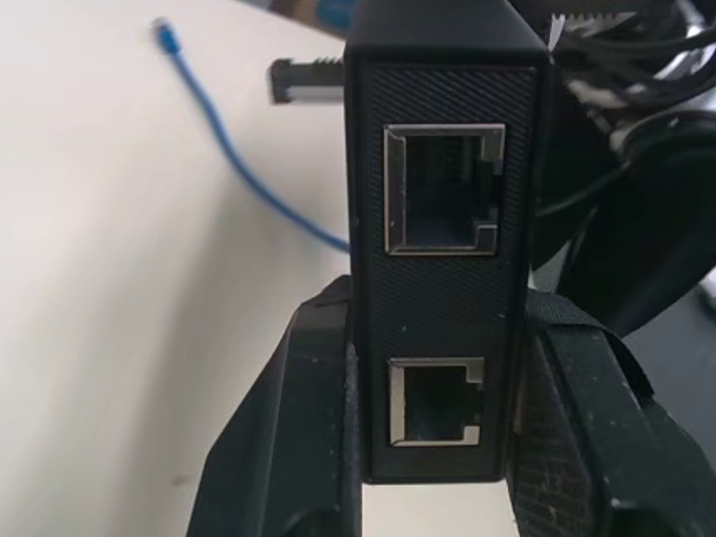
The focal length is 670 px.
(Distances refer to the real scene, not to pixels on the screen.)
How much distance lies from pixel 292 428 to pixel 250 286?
25.2 cm

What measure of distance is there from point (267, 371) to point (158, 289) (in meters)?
0.225

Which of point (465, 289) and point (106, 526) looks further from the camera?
point (106, 526)

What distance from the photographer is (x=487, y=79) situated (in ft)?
0.227

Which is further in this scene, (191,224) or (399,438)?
(191,224)

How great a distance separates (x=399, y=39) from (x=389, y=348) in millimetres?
36

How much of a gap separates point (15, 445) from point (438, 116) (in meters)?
0.196

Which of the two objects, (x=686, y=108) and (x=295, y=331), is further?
(x=686, y=108)

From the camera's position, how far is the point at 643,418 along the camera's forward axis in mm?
65

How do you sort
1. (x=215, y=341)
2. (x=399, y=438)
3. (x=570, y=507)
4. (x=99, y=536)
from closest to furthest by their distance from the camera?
1. (x=570, y=507)
2. (x=399, y=438)
3. (x=99, y=536)
4. (x=215, y=341)

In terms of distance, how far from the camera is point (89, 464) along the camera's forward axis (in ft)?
0.708

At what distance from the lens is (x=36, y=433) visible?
0.216 metres

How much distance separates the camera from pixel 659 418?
0.065 metres

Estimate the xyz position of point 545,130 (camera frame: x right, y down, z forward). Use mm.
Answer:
(20, -15, 71)

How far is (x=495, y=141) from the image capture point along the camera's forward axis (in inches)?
2.79

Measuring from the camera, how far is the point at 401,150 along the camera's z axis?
72 millimetres

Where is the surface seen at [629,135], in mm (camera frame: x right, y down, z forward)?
(147, -72, 351)

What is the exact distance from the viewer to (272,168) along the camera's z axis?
0.402 meters

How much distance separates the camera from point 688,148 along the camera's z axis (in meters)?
0.344

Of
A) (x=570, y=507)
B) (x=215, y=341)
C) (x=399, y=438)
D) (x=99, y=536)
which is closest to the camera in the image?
(x=570, y=507)

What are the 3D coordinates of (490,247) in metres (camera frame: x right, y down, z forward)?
(0.015, -0.002, 0.074)

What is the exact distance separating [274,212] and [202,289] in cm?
8.4
